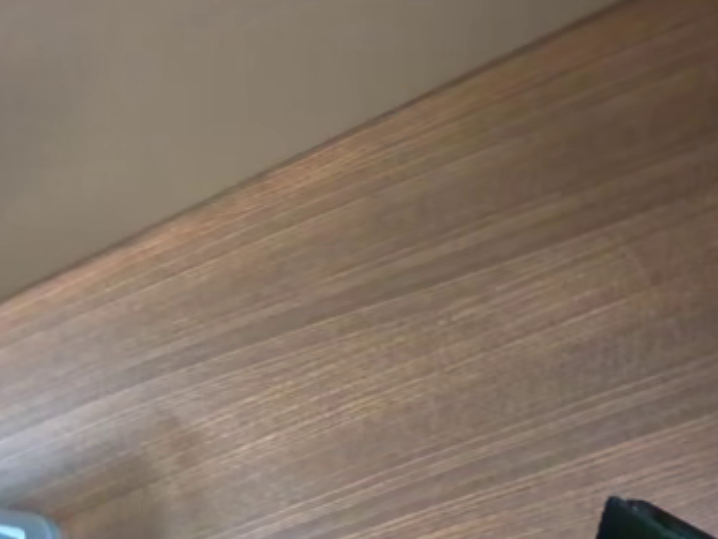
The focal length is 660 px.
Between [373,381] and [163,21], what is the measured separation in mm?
231

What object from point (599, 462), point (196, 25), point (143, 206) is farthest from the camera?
point (143, 206)

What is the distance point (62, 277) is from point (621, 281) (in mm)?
371

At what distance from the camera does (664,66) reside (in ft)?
1.438

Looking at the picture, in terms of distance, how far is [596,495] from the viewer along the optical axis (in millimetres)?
363

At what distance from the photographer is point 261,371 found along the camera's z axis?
414 millimetres

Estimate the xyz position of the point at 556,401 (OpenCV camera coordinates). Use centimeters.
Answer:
(11.0, 7.5, 38.1)

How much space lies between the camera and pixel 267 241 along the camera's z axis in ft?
1.456

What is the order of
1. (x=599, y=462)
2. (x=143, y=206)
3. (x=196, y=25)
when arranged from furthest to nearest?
1. (x=143, y=206)
2. (x=599, y=462)
3. (x=196, y=25)

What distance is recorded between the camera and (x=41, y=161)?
35.3 centimetres

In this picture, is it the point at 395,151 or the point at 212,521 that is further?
the point at 395,151

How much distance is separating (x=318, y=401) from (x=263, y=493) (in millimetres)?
64

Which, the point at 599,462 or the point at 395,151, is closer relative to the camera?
the point at 599,462

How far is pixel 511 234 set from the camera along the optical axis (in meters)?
0.417

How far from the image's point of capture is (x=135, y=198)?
42.0 centimetres

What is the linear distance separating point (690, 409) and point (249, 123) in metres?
0.297

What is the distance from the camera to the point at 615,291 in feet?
1.300

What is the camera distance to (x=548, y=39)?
457mm

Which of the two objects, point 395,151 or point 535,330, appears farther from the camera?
point 395,151

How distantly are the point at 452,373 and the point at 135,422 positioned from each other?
0.671ft

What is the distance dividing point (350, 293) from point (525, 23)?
204 mm

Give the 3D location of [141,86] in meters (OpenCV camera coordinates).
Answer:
(-0.115, -0.096, 0.339)

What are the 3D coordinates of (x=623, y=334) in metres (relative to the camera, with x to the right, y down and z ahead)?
(0.148, 0.037, 0.388)
